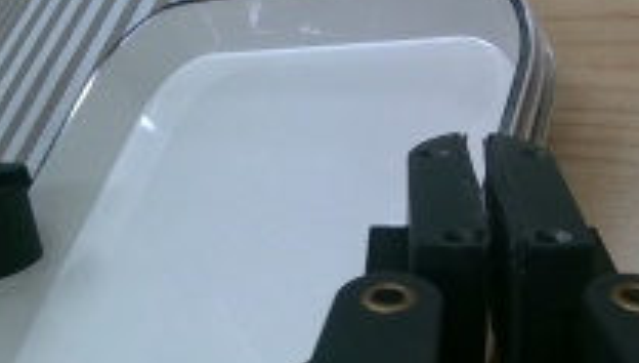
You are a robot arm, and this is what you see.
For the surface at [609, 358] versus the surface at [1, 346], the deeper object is the surface at [1, 346].
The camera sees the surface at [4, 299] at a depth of 205mm.
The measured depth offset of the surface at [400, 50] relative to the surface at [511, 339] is 101mm.
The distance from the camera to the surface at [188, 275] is 184mm.
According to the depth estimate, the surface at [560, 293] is 71mm from the camera.
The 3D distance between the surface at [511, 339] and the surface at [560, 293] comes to 8mm.
